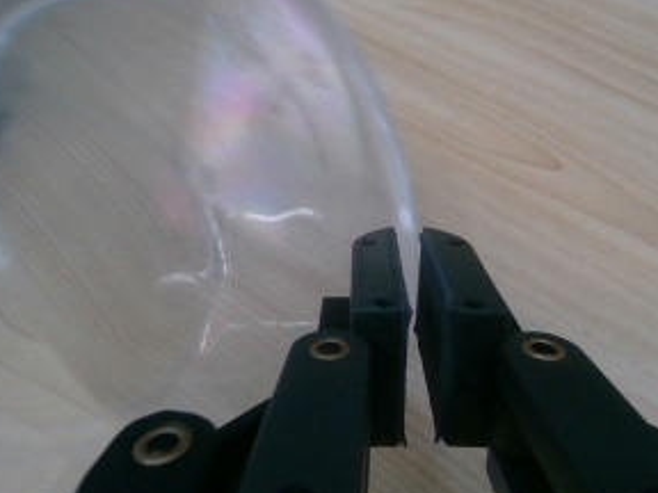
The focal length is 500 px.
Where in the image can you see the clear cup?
(158, 170)

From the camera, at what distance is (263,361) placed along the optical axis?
144 millimetres

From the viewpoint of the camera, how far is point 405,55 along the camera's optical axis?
21.1 centimetres

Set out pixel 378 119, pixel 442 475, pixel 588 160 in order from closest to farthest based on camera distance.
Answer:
1. pixel 442 475
2. pixel 588 160
3. pixel 378 119

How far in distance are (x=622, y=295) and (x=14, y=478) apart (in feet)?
0.580

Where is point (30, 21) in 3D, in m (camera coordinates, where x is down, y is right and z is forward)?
(-0.111, -0.146, 0.252)

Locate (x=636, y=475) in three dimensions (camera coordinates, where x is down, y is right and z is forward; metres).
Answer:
(0.023, 0.031, 0.048)

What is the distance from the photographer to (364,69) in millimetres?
208

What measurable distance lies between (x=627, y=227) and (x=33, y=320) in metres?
0.192

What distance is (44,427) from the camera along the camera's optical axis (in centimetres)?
14.0

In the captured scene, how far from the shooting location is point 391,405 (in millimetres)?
81

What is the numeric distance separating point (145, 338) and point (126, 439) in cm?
9.7

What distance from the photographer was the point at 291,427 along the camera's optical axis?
58 mm

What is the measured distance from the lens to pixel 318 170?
0.181 meters

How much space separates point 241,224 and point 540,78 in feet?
0.434

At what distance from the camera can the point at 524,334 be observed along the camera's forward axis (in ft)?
0.246

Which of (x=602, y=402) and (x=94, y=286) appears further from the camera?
(x=94, y=286)

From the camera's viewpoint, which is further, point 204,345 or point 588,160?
point 588,160
